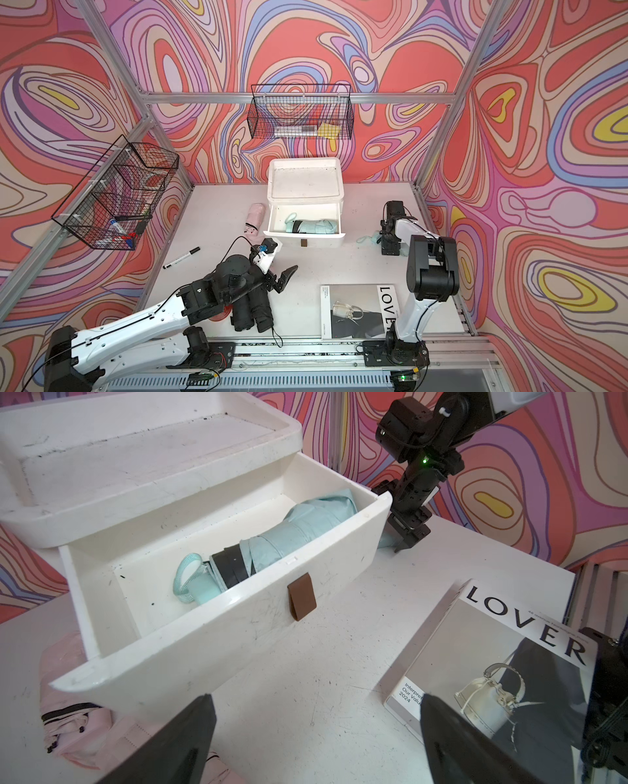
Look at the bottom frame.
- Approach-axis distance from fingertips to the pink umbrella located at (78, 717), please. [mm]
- 105 mm.
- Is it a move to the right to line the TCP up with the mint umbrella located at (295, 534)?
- No.
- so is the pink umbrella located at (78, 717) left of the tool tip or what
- Yes.
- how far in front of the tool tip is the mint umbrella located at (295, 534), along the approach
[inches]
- 5.2 in.
